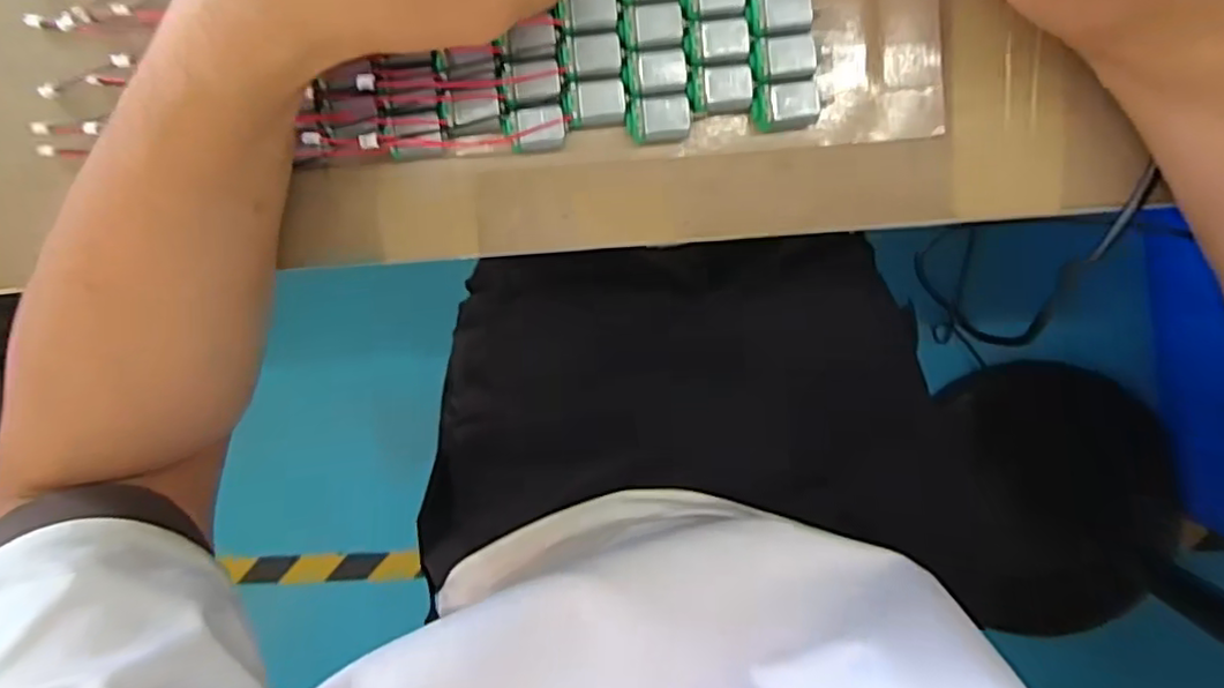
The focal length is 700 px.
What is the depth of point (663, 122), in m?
0.297
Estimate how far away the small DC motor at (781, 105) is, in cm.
30.0
